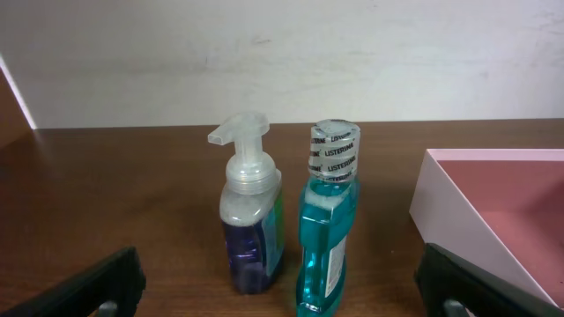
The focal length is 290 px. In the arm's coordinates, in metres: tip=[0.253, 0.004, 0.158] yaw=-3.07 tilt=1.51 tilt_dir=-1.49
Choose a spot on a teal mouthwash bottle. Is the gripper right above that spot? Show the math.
Teal mouthwash bottle: at (328, 224)
Going straight down, the gripper lands: below the image
Gap right in the image: about 0.028 m
Gap up in the image: about 0.069 m
Image right, in the arm's axes = (cos(yaw), sin(yaw)) = (cos(-3.07), sin(-3.07)) = (-0.997, -0.072)
Image up, in the arm's axes = (-sin(yaw), cos(yaw)) = (0.072, -0.997)
Move = gap right * image right + gap up * image up = 0.028 * (-0.997, -0.072) + 0.069 * (0.072, -0.997) = (-0.023, -0.071) m
Target = tip + move = (0.253, 0.004) + (-0.023, -0.071) = (0.230, -0.067) m
Length of the move = sqrt((-0.023)^2 + (-0.071)^2) = 0.075 m
Lined up (within 0.02 m)? 0.075 >= 0.02, so no
